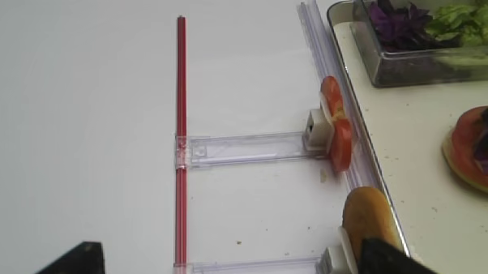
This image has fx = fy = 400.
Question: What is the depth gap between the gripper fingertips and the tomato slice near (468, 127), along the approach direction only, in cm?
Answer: Approx. 26.4 cm.

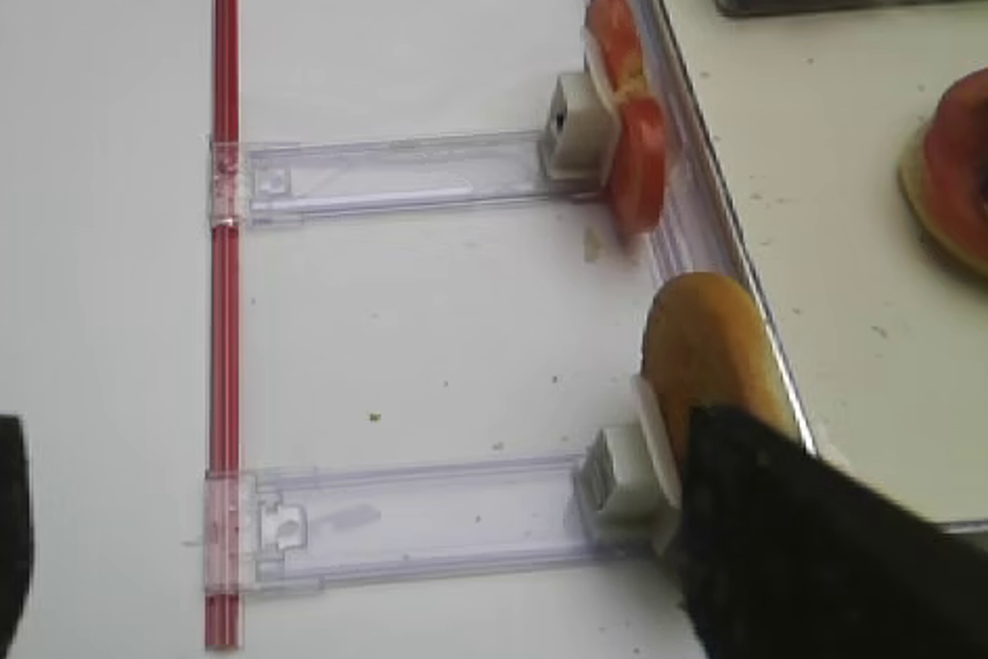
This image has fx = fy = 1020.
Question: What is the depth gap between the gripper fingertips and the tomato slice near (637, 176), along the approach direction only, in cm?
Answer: Approx. 22.5 cm.

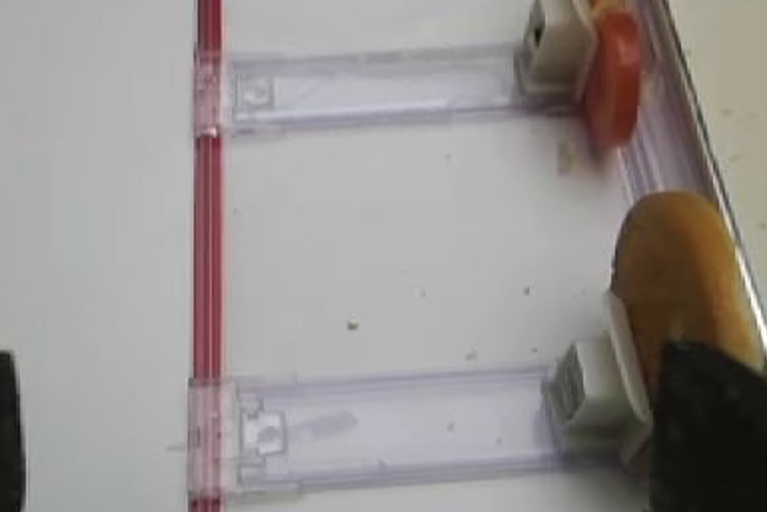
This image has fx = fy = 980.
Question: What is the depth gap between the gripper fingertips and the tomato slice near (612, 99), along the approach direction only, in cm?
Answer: Approx. 21.8 cm.

